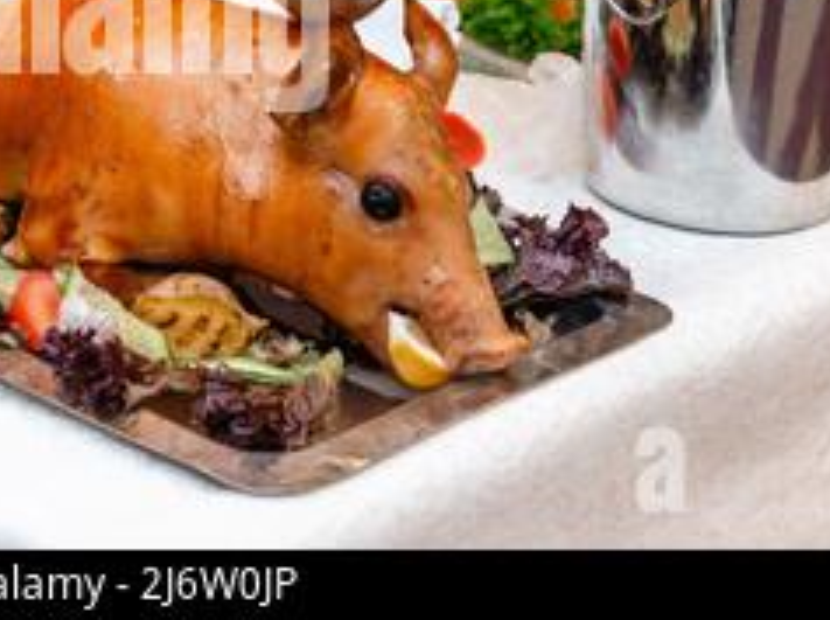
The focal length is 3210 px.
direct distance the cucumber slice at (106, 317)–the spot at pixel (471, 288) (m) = 0.18
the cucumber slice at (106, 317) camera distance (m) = 1.58
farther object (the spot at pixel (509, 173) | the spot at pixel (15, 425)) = spot at pixel (509, 173)
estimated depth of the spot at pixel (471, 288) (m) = 1.58
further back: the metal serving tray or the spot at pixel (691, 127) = spot at pixel (691, 127)
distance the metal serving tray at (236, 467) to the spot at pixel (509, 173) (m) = 0.47
